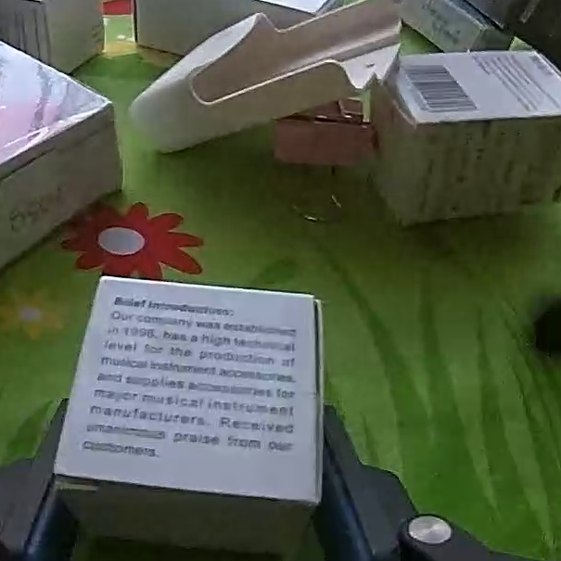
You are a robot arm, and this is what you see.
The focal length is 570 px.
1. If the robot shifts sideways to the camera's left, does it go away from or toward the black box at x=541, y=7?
Away from.
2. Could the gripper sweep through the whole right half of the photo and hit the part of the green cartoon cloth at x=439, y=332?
Yes.
